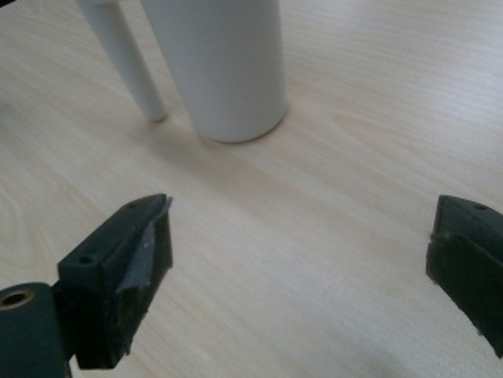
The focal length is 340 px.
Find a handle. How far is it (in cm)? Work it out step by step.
Position in the image: (124, 60)
Endpoints: (114, 62), (139, 49)
Apparent span = √((139 − 114)² + (62 − 49)²) = 28 px
Physical span ≈ 1.8 cm
Distance = focal length × physical span / apparent span = 340 × 1.8 / 28 = 21.9 cm
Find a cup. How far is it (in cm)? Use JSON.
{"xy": [222, 63], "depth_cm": 18.8}
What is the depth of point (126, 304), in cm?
7.1
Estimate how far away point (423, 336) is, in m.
0.144
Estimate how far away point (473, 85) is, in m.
0.239
